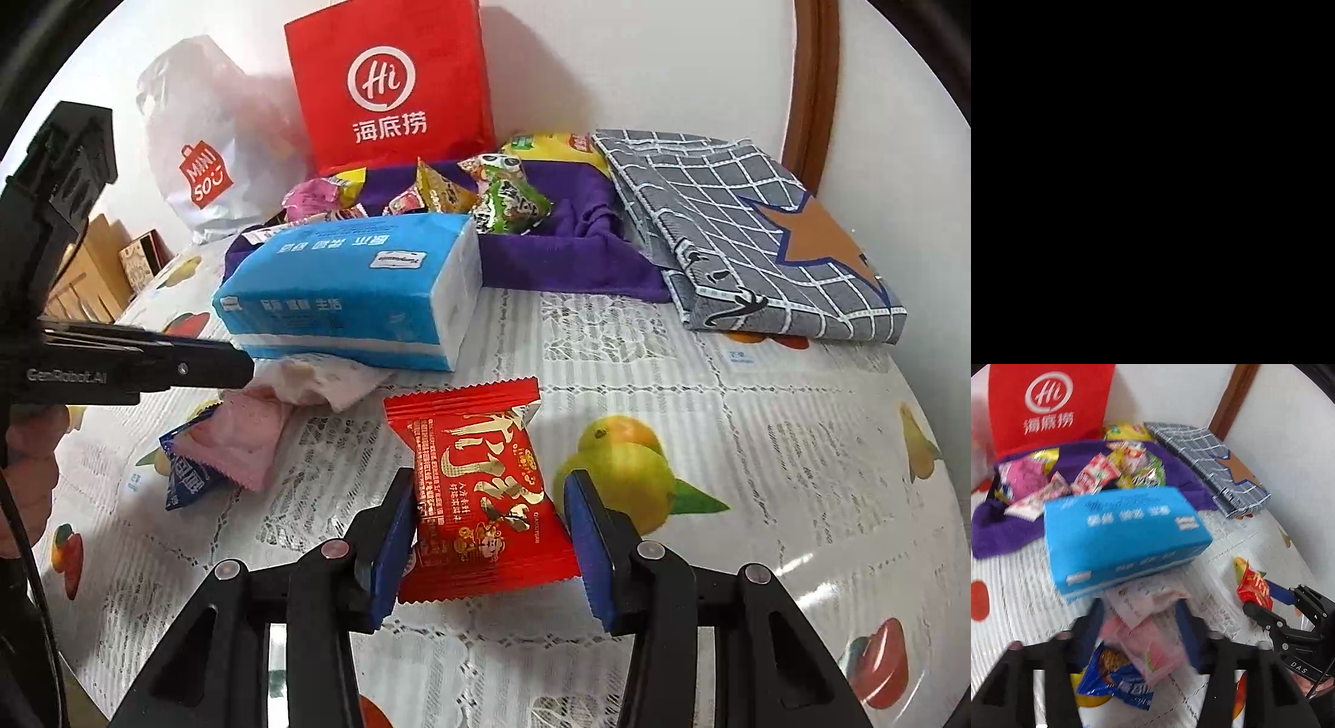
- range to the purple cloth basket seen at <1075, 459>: 11 inches
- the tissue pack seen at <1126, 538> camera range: 5 inches
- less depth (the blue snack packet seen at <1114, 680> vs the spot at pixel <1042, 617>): the blue snack packet seen at <1114, 680>
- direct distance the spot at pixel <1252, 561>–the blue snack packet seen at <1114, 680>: 10 inches
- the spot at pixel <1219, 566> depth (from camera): 9 inches
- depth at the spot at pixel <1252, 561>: 10 inches
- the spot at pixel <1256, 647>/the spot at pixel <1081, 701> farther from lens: the spot at pixel <1081, 701>
